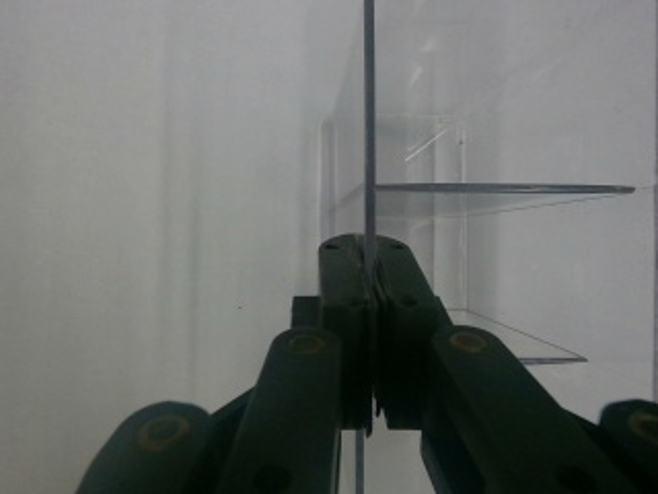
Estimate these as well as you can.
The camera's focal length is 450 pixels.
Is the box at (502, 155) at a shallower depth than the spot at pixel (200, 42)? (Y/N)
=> N
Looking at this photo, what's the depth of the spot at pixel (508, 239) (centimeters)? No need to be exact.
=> 22 centimeters
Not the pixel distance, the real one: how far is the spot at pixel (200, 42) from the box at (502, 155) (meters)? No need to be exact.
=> 0.14 meters
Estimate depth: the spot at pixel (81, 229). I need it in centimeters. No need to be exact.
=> 16 centimeters
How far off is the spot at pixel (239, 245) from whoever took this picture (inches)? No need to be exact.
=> 7 inches
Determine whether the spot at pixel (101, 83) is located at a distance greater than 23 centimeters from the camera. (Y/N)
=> N
